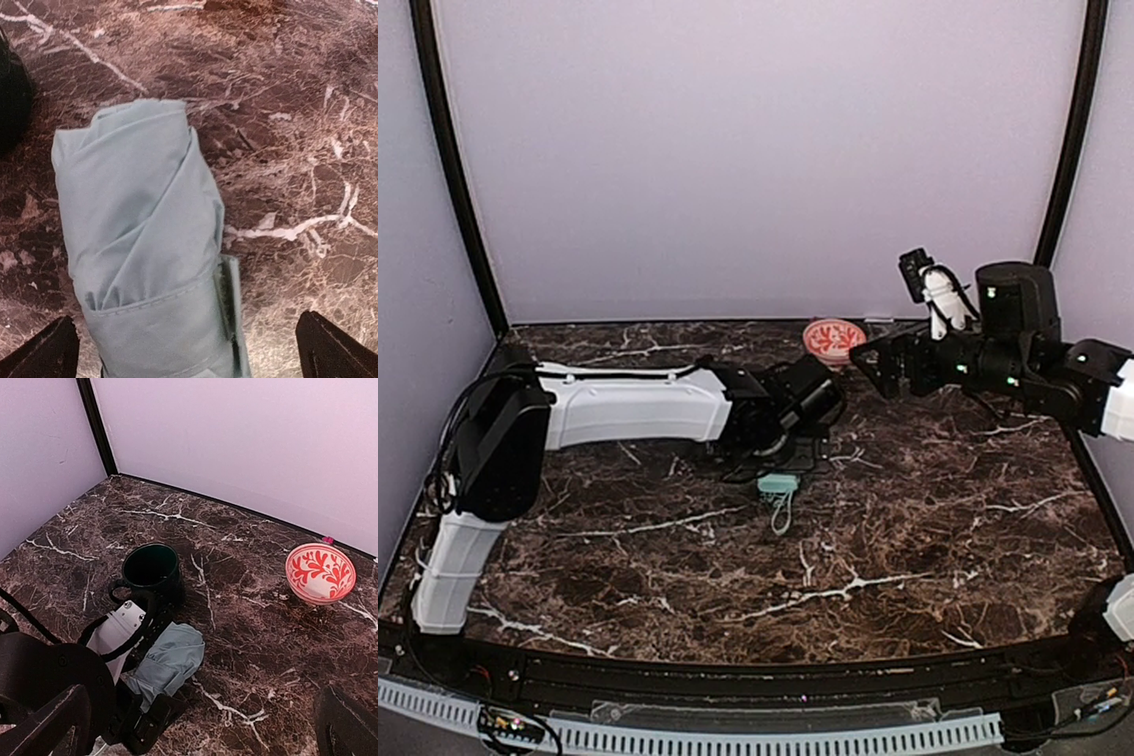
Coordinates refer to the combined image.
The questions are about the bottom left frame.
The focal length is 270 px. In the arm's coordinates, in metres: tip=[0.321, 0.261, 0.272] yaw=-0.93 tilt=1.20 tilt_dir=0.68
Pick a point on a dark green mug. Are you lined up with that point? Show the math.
Dark green mug: pixel (149, 567)
Where the gripper would land, going straight down: (222, 751)
Error right in the image ≈ -0.109 m
Error up in the image ≈ 0.279 m
Image right, in the arm's axes = (cos(yaw), sin(yaw)) = (cos(-0.93), sin(-0.93)) = (0.598, -0.802)
Image up, in the arm's axes = (-sin(yaw), cos(yaw)) = (0.802, 0.598)
Move = error right · image right + error up · image up = -0.109 · (0.598, -0.802) + 0.279 · (0.802, 0.598) = (0.159, 0.254) m
Target = tip + move = (0.321, 0.261) + (0.159, 0.254) = (0.480, 0.515) m
Distance to move = √(0.159² + 0.254²) = 0.300 m
Lined up (within 0.02 m)? 0.300 ≥ 0.02, so no
